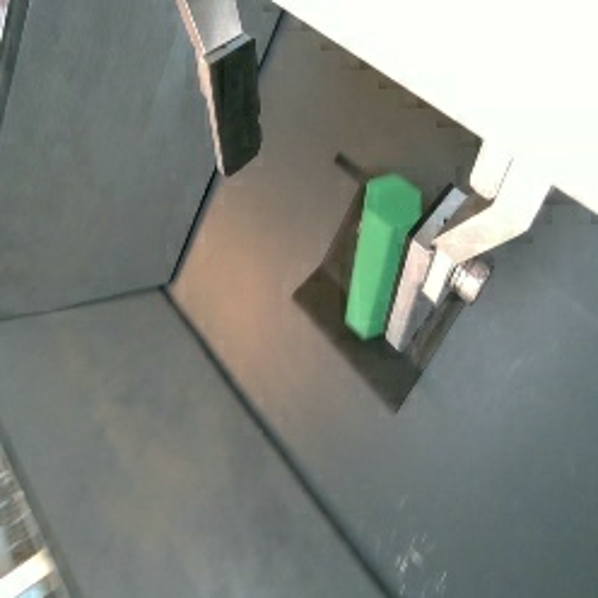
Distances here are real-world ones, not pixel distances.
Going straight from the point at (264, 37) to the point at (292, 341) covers 9.2in.
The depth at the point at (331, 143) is 14.3in.
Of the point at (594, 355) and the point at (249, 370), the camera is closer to the point at (594, 355).
